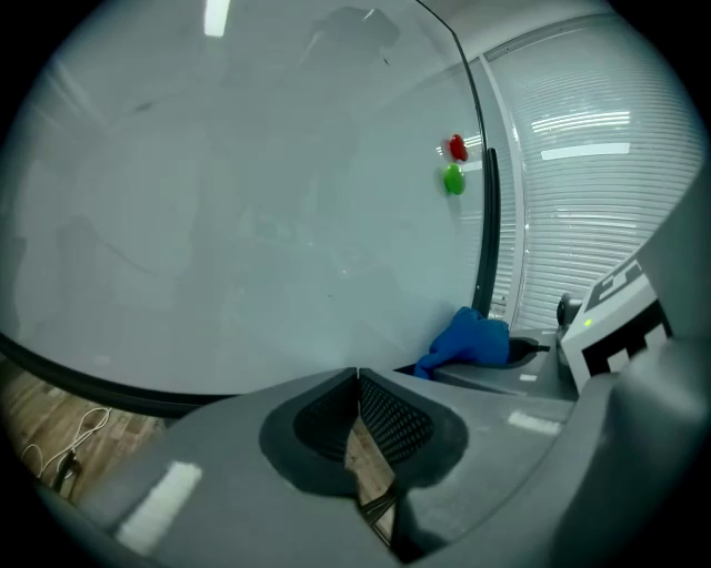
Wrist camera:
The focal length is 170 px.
Who is nearer to the camera, the spot at pixel 403,294 or the spot at pixel 308,330?

spot at pixel 308,330

For the log: distance between the spot at pixel 376,195 and the spot at pixel 308,330 (centimeters)?

9

what is distance of the spot at pixel 339,212 to the camera
(Unit: centimeters)

9

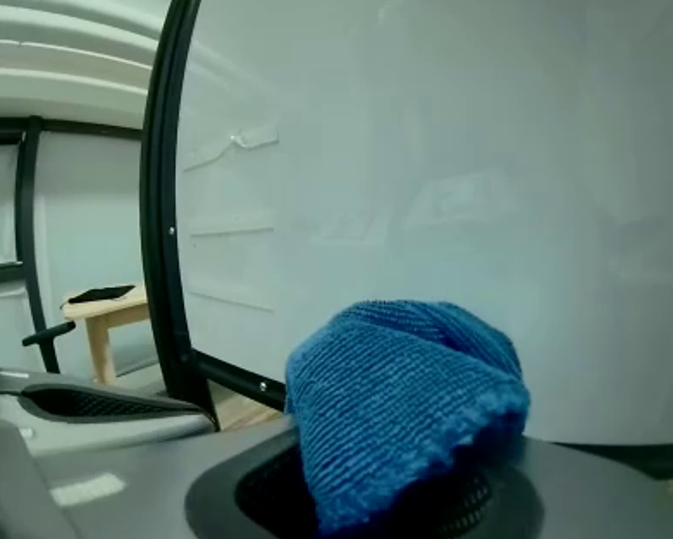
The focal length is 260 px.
Who is nearer to the camera, the spot at pixel 329,303 or the spot at pixel 160,157?

spot at pixel 329,303

For the log: distance between the spot at pixel 160,157 and the spot at pixel 179,193 (centimeters)?

4

what is distance of the spot at pixel 443,130 to the camera
(Unit: centimeters)

8

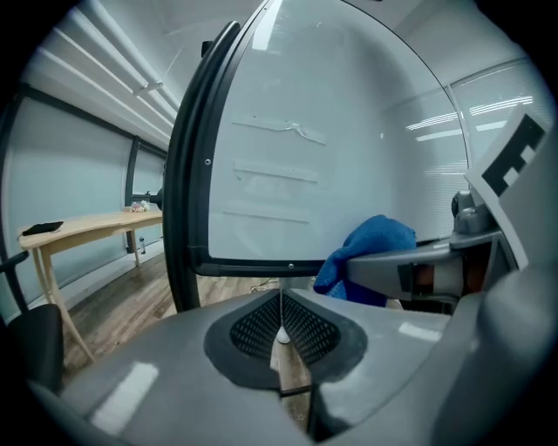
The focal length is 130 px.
Who is nearer to the camera, the spot at pixel 393,174 or the spot at pixel 322,320?

spot at pixel 322,320

For the log: distance between the spot at pixel 180,225 and the spot at pixel 322,320 (centimeters)?

12

what is distance of the spot at pixel 180,225 to the camera
(Unit: centimeters)

10

